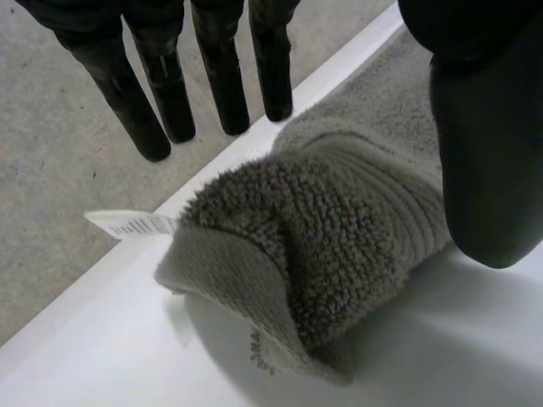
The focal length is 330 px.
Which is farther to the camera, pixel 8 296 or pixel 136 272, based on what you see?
pixel 8 296

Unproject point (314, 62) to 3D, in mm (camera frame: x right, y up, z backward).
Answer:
(83, 286, -658)

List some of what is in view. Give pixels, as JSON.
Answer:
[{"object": "white label", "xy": [128, 225]}]

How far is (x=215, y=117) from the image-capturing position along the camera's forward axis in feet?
1.886

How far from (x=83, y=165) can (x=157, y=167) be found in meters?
0.105

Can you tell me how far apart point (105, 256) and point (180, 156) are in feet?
0.637

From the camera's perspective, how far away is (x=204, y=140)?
569mm

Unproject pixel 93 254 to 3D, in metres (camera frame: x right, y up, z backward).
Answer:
(-0.272, -0.074, -0.503)

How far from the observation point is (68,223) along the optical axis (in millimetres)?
484

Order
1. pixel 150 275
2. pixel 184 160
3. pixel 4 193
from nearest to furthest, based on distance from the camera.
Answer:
1. pixel 150 275
2. pixel 4 193
3. pixel 184 160

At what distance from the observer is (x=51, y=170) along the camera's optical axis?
0.468 m

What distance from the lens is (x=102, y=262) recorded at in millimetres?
482

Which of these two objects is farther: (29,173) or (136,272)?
(29,173)

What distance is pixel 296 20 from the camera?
0.630 meters

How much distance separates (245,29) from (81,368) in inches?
21.83

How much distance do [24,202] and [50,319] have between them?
16.7 cm

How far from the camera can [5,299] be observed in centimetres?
45.7

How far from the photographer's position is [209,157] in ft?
1.889
